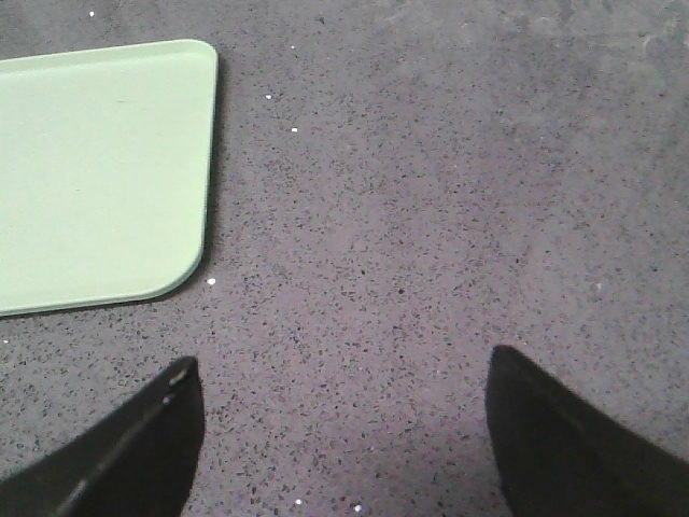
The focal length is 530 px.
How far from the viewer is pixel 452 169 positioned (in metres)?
0.37

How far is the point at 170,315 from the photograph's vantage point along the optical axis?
0.32m

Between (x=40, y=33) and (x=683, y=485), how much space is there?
0.61 m

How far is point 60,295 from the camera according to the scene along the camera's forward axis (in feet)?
1.07

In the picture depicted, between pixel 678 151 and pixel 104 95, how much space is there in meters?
0.44

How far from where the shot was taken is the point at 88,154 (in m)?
0.41

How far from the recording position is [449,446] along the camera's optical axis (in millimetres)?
264

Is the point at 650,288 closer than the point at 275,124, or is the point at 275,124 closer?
the point at 650,288

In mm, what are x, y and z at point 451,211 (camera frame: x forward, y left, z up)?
(352, -73, 23)

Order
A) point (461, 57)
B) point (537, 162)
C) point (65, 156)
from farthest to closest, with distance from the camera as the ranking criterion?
point (461, 57), point (65, 156), point (537, 162)

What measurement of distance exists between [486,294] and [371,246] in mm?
76

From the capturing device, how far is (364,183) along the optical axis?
0.37m

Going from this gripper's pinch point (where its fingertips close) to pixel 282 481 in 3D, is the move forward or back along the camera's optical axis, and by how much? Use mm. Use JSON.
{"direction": "forward", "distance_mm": 143}

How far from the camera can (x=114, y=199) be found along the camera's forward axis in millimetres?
378

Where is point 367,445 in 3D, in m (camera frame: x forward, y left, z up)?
(0.267, -0.013, -0.100)

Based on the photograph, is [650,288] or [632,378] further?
[650,288]

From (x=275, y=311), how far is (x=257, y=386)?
46 mm

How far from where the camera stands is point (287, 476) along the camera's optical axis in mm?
261

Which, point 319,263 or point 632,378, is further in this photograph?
point 319,263

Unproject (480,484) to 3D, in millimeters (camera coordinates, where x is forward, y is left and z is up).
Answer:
(253, -66, -113)

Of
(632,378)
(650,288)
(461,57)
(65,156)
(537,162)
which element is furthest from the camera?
(461,57)

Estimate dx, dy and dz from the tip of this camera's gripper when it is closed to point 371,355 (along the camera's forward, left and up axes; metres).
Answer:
(0.178, -0.014, -0.029)

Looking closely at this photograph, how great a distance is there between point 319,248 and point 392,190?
0.226 ft

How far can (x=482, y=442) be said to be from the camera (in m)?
0.26

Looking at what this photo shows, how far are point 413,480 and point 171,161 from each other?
0.28m

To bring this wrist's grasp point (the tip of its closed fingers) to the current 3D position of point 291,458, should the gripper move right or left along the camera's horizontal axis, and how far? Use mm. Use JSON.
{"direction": "left", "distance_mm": 28}

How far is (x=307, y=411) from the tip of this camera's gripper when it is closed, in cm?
17.3
